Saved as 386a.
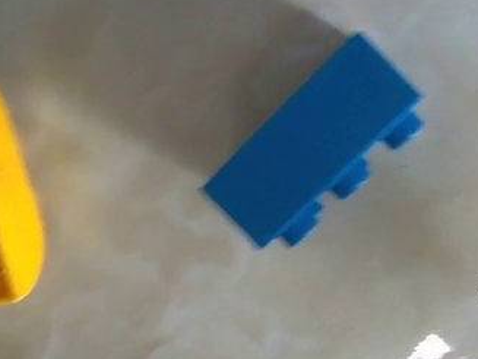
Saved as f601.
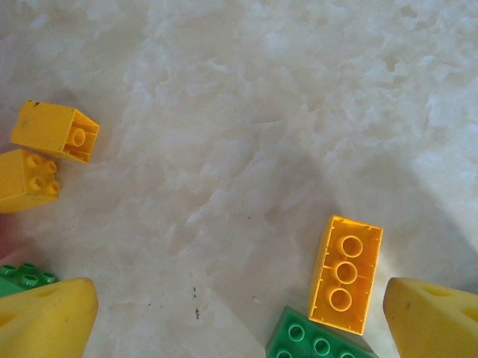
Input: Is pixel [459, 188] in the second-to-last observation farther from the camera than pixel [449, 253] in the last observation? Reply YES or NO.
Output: NO
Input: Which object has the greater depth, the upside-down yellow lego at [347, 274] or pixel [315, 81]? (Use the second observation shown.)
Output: Pixel [315, 81]
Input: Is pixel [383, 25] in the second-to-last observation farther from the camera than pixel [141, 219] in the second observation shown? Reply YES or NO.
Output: NO
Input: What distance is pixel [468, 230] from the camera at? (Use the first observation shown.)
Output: Around 5.7 inches
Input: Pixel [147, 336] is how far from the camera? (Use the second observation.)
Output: Around 7.7 inches
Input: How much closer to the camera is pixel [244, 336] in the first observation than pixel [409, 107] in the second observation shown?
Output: 2.1 inches
